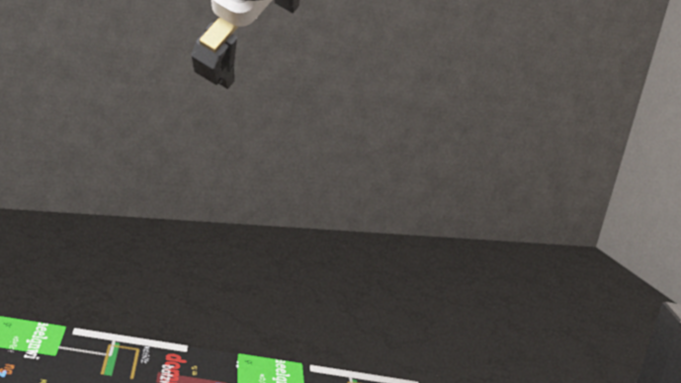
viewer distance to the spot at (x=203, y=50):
83.3 cm
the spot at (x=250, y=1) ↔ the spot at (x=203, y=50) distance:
5.3 cm
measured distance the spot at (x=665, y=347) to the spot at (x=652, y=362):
5.7 cm
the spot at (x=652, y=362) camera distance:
219.8 cm
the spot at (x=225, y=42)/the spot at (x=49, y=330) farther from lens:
the spot at (x=49, y=330)
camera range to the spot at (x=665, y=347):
215.4 cm
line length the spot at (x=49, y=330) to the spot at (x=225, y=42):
34.7 cm
